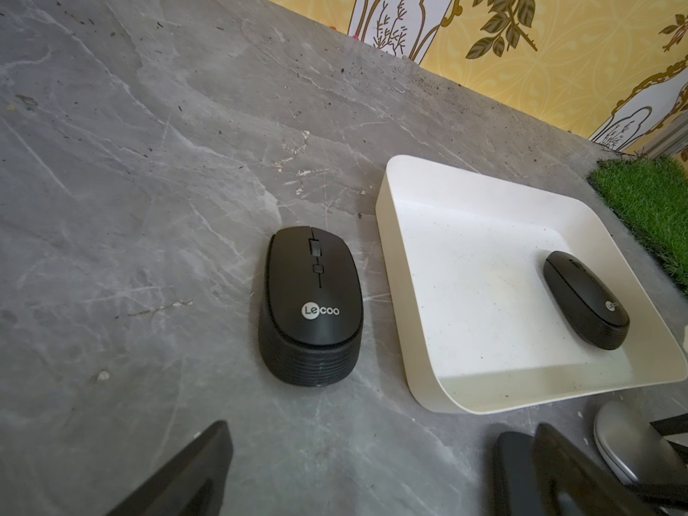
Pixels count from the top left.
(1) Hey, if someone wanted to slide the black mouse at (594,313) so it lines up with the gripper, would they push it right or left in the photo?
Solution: left
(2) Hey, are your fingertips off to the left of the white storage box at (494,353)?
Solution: yes
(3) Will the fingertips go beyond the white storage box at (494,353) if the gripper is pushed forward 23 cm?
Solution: yes
